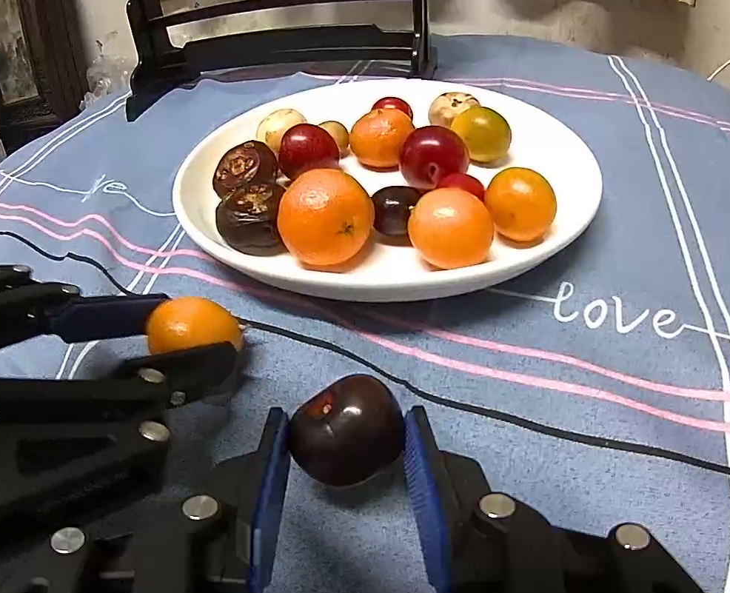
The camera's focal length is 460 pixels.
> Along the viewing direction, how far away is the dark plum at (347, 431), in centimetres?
Somewhere near 11.0cm.
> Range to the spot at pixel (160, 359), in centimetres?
Looks like 13.7cm.
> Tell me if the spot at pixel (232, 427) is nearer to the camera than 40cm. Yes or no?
Yes.
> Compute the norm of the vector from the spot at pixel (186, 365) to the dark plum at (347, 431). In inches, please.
Best guess: 2.7in.
